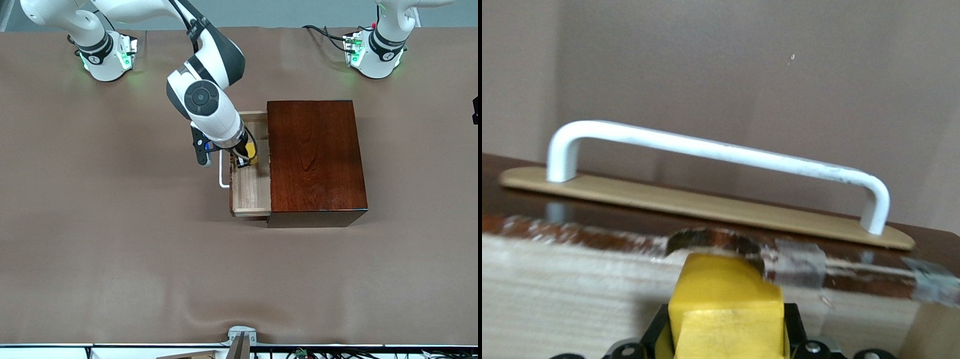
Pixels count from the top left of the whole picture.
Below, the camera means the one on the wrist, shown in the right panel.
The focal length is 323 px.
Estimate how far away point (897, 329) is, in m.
0.23
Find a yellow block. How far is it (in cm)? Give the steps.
Position in the image: (727, 336)
Edge pixels: (671, 329), (784, 314)
Size in pixels = √((784 − 671)² + (329 − 314)²) = 114 px
Real size ≈ 4.9 cm
Distance from the camera = focal length × real size ÷ size in pixels = 323 × 4.9 ÷ 114 = 13.9 cm
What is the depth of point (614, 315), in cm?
20.7
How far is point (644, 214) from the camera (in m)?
0.14
